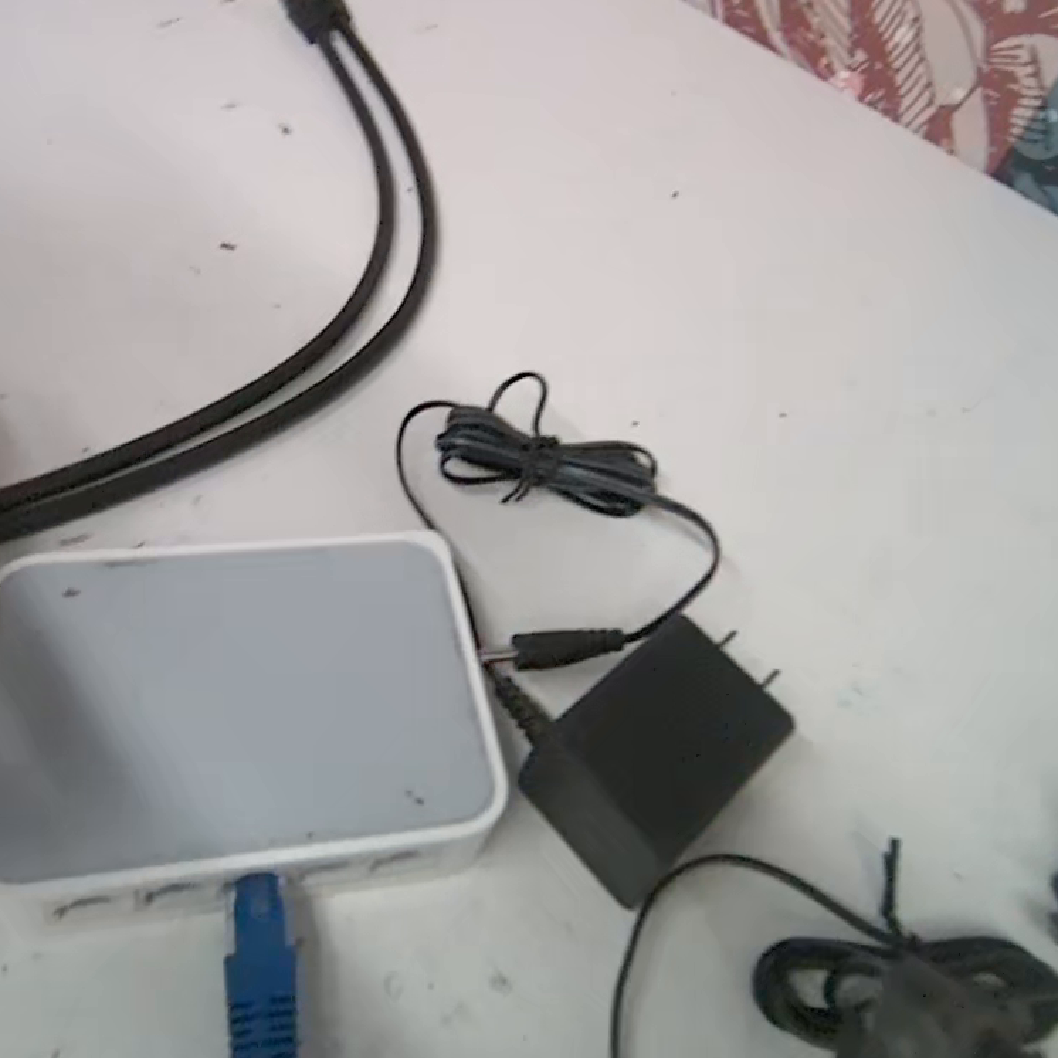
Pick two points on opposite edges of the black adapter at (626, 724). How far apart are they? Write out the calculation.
True size: about 5.3 cm
Opposite edges: (541, 812), (709, 639)
Apparent size = sqrt((709 - 541)^2 + (812 - 639)^2) = 241 px
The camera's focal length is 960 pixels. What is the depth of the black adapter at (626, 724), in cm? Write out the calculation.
Depth = focal length * true size / apparent size = 960 * 5.3 / 241 = 21.1 cm
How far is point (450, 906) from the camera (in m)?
0.199
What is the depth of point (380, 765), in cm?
19.2
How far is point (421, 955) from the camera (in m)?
0.192
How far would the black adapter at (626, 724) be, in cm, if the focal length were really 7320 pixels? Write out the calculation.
Depth = focal length * true size / apparent size = 7320 * 5.3 / 241 = 161.0 cm
